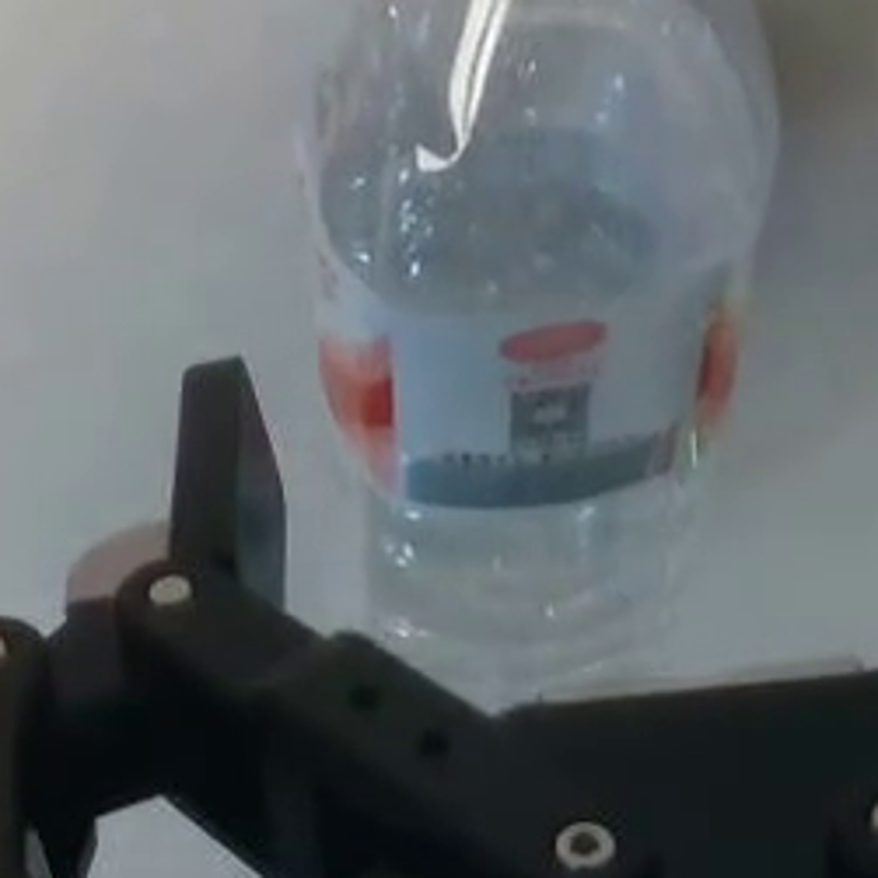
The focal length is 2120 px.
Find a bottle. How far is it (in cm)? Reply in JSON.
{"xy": [540, 134], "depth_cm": 25.5}
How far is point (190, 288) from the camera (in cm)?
36.5
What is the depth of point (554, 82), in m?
0.251
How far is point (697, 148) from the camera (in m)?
0.260
